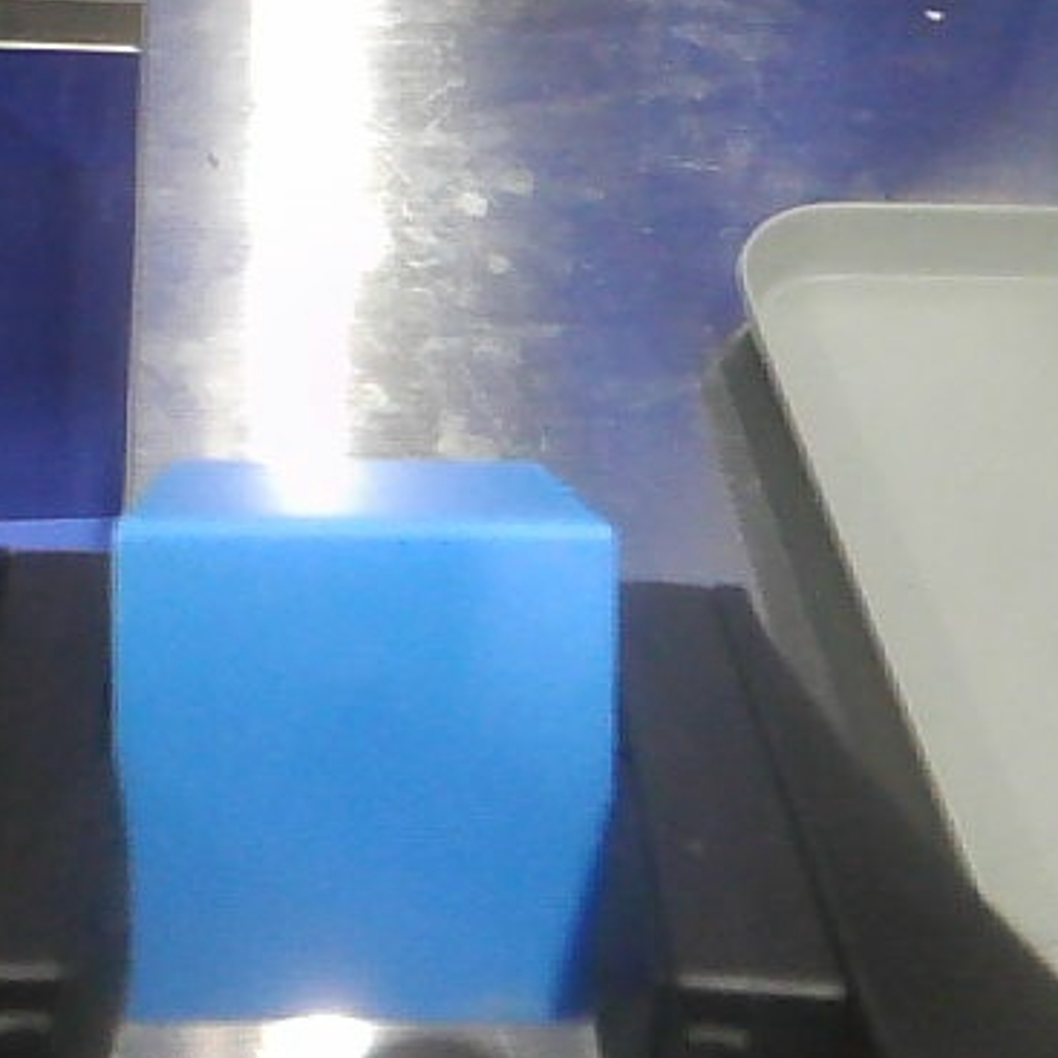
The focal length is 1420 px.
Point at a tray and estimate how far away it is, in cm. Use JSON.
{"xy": [1030, 393], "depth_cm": 33.9}
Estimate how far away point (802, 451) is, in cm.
31.1
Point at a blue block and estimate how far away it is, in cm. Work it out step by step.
Location: (370, 658)
Endpoints: (366, 462), (366, 1013)
Span in pixels = 1013 − 462 = 551 px
Real span ≈ 3.8 cm
Distance = focal length × real span ÷ span in pixels = 1420 × 3.8 ÷ 551 = 9.8 cm
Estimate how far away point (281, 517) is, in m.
0.094
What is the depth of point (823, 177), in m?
0.404
